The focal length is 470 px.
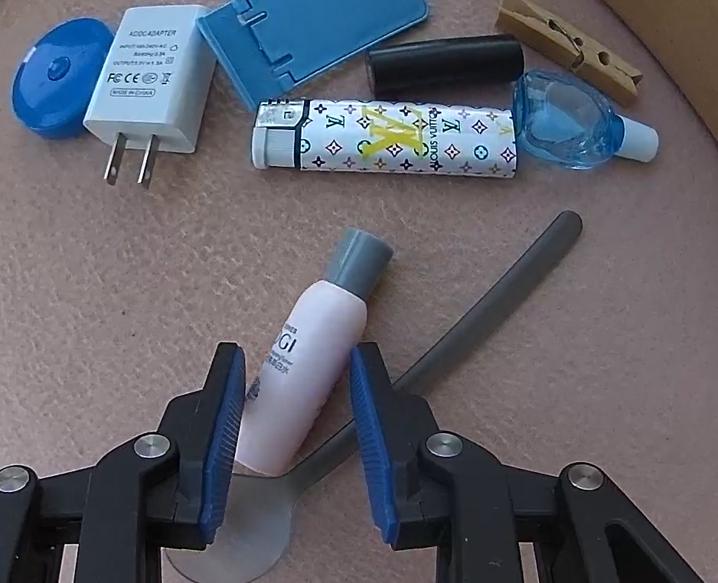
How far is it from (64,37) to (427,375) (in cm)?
17.7

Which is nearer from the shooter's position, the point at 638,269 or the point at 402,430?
the point at 402,430

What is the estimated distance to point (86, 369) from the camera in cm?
13.6

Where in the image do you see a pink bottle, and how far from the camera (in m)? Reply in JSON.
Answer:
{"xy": [314, 330], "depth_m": 0.122}

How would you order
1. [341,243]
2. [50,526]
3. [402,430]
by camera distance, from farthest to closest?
[341,243], [402,430], [50,526]

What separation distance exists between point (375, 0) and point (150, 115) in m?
0.08

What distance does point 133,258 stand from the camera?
0.14 meters

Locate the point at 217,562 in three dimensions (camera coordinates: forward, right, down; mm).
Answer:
(131, -43, 91)

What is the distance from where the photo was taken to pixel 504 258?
0.14 meters

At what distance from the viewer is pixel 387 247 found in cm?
13.1

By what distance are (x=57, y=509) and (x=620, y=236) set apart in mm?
168

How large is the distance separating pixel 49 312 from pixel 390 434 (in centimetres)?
12.4

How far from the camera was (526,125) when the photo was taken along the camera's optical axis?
13.3 cm

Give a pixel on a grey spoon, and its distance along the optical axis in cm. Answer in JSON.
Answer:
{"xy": [491, 307], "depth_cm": 13.8}

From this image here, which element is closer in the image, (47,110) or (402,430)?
(402,430)

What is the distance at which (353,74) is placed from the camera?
14.5 centimetres

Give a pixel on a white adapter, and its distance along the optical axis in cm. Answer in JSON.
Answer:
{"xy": [150, 82], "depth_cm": 12.1}

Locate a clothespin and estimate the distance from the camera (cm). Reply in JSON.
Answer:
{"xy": [566, 47], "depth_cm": 13.6}

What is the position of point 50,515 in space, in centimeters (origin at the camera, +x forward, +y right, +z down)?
(6.1, -5.0, 4.0)

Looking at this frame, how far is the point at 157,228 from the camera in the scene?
0.459ft

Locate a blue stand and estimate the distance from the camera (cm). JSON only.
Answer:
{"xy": [318, 12], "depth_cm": 13.3}

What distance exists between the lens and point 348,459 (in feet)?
0.44

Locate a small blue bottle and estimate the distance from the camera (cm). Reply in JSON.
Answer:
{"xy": [566, 117], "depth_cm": 13.2}
